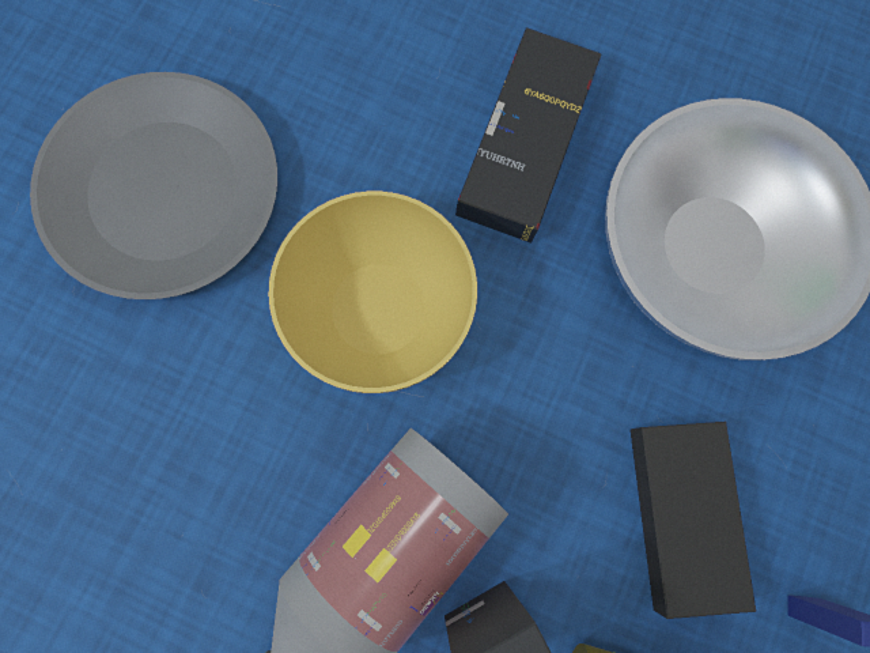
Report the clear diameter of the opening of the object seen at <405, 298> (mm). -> about 103 millimetres
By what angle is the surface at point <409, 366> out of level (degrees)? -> about 52 degrees
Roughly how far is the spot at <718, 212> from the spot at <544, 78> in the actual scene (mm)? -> about 135 millimetres
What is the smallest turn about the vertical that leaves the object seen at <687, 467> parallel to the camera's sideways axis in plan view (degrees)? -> about 86 degrees
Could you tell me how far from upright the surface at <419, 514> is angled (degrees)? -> about 85 degrees
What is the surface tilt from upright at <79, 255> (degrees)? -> about 62 degrees
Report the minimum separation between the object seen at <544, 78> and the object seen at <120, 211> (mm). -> about 106 millimetres
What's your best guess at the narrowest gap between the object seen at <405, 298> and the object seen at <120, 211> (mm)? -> about 30 millimetres
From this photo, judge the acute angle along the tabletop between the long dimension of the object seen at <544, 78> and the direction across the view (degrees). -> about 69 degrees
